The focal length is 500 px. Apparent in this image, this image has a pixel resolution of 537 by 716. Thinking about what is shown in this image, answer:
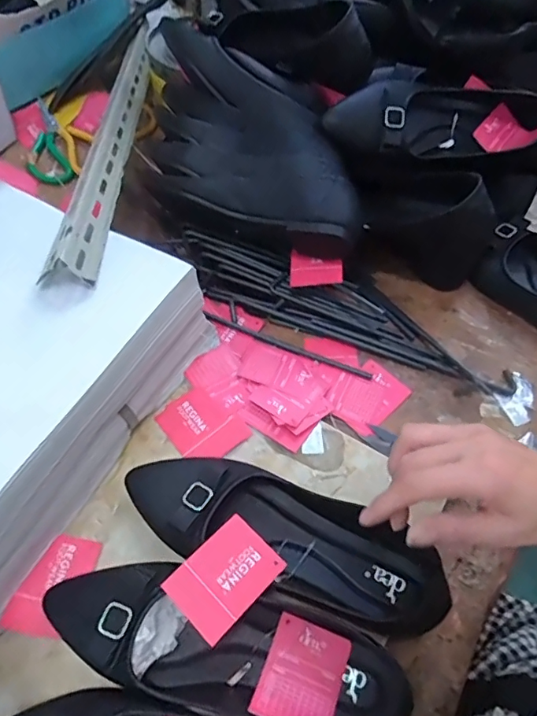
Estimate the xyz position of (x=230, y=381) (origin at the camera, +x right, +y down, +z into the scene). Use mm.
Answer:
(-38, 24, 500)

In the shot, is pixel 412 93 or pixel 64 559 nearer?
pixel 64 559

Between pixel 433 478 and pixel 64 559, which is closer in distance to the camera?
pixel 433 478

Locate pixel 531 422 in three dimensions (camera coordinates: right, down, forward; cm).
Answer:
(26.0, 6.4, 49.8)

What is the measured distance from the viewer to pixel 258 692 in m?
0.351

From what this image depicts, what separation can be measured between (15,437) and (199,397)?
0.170 m

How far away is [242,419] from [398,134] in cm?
33.3

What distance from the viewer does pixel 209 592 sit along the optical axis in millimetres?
362

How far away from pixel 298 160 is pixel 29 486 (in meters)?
0.392

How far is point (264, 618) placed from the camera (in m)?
0.380

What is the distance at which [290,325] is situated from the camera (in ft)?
1.812

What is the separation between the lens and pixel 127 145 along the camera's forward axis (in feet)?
1.872

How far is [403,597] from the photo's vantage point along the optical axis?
0.387 m

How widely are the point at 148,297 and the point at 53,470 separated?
0.527ft

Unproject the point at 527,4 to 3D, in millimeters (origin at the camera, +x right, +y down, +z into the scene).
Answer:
(287, -392, 557)

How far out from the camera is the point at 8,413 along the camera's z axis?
38.4 centimetres

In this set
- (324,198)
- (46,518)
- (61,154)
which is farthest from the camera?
(61,154)

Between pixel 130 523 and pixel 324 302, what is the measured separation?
0.301m

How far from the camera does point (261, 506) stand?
1.413ft

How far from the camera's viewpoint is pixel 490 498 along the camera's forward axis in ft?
0.979

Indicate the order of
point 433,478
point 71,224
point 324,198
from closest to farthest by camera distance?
point 433,478, point 71,224, point 324,198

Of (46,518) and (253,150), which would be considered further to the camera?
(253,150)

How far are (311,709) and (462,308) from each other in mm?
436
